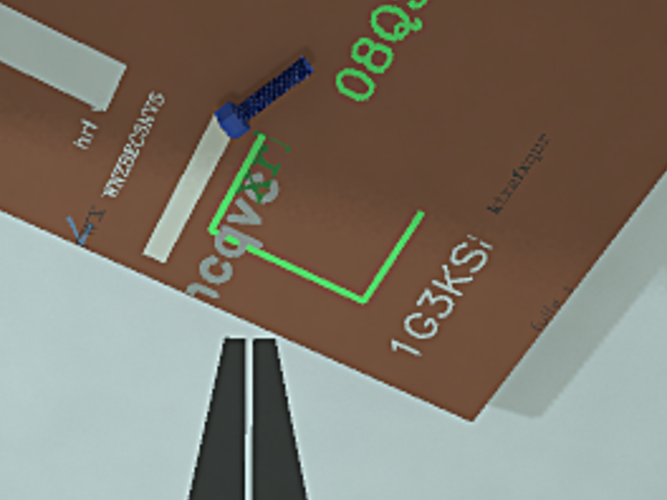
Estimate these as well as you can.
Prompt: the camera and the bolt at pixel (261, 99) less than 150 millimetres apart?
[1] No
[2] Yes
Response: [1] No

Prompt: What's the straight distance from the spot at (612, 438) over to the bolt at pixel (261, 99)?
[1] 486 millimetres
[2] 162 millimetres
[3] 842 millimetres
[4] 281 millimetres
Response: [2] 162 millimetres

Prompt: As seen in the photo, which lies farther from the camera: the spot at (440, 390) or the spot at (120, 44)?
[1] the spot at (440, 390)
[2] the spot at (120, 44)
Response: [1] the spot at (440, 390)

